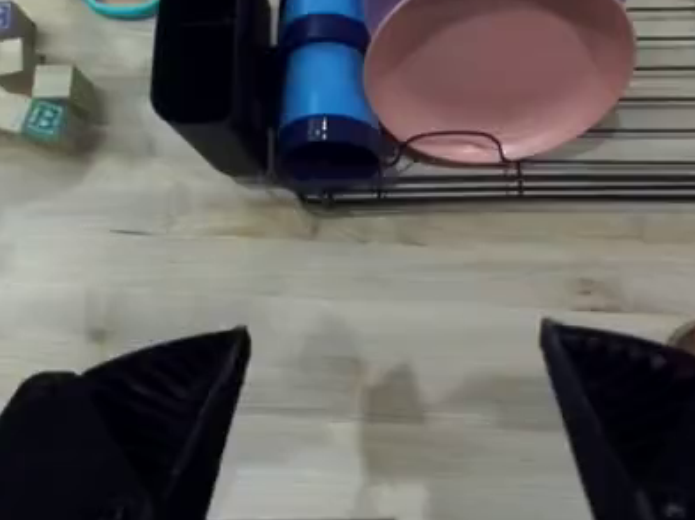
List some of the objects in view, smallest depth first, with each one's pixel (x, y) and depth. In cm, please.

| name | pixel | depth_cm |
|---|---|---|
| wooden letter block | [52, 124] | 50.8 |
| wooden letter block | [68, 85] | 51.6 |

